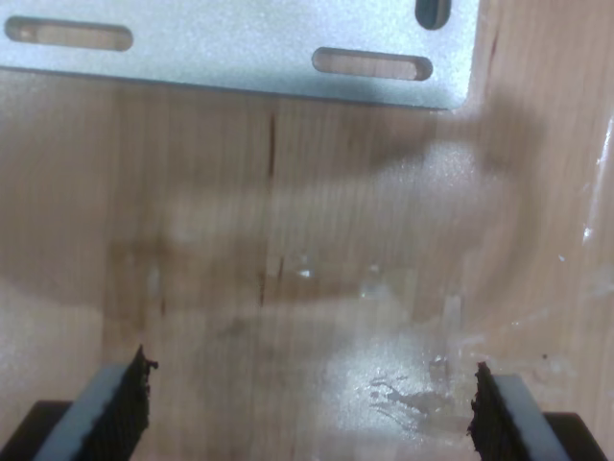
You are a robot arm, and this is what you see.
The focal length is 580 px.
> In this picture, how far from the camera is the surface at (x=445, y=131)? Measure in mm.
159 mm, roughly.
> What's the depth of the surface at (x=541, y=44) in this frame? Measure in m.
Estimated at 0.156 m.
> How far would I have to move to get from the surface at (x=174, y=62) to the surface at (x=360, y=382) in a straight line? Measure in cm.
approx 10.2 cm
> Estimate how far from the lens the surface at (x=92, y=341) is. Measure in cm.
It's 16.4 cm away.
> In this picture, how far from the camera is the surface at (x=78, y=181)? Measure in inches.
I'd estimate 6.2 in.
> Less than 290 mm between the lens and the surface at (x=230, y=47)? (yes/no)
yes
